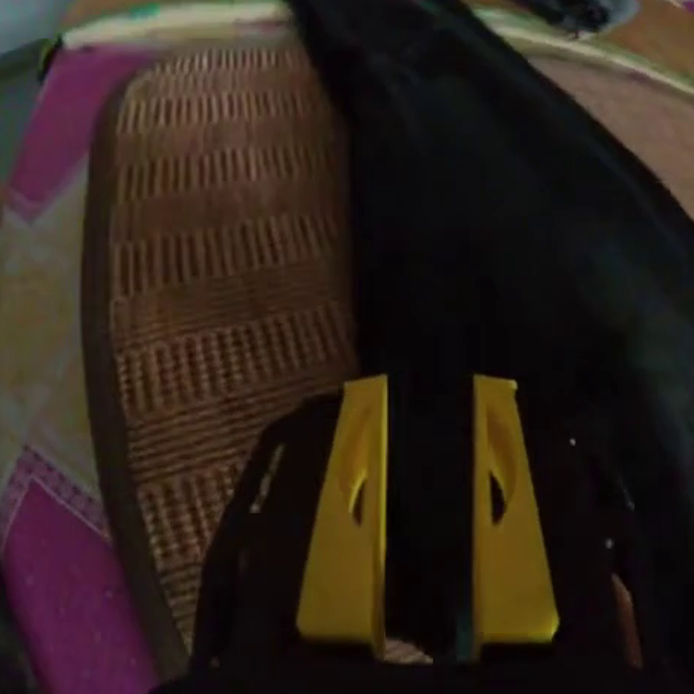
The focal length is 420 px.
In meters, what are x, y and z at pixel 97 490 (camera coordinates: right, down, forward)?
(-0.139, 0.072, 0.204)

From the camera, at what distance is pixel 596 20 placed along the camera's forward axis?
17.93 inches

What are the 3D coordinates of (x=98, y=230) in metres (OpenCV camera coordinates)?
(-0.171, -0.079, 0.262)

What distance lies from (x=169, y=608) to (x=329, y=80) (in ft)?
1.390

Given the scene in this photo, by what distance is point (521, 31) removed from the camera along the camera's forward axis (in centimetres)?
52.2

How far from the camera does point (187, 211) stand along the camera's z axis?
27.7cm

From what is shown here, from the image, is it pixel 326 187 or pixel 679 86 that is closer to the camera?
pixel 326 187

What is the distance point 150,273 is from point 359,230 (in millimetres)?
136

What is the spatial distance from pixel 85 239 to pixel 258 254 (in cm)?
12.3

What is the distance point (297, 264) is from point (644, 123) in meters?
0.580

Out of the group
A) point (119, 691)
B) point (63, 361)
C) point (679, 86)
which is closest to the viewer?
point (119, 691)

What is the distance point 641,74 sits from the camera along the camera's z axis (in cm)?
57.7

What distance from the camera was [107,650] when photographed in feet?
0.560

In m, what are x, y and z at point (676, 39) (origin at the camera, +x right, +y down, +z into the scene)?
(0.935, -0.999, 0.836)

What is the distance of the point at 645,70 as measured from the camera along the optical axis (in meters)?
0.598

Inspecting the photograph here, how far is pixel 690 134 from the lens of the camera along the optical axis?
20.06 inches

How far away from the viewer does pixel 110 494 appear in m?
0.201

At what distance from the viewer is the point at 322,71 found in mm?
371

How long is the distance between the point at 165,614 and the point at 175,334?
0.150 m

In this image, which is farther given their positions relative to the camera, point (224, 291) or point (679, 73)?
point (679, 73)

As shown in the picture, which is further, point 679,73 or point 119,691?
point 679,73

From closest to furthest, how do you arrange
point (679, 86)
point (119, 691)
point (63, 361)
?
point (119, 691) < point (63, 361) < point (679, 86)

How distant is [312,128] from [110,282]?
7.79 inches
